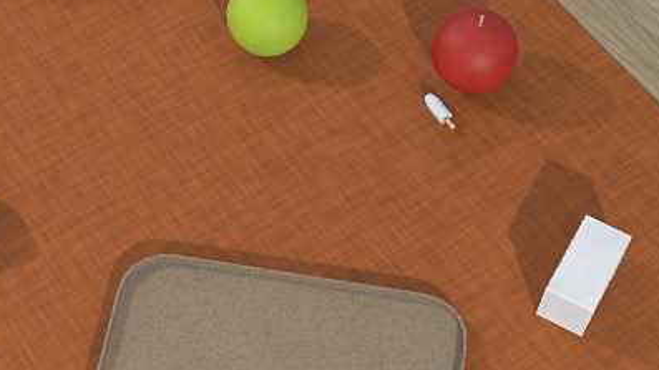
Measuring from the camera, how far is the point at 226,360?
0.959 m

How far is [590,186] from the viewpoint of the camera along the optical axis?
3.458 feet

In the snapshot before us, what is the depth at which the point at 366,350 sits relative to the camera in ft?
3.177

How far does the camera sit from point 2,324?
3.179 feet

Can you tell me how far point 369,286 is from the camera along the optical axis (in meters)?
0.988

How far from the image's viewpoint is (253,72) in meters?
1.097
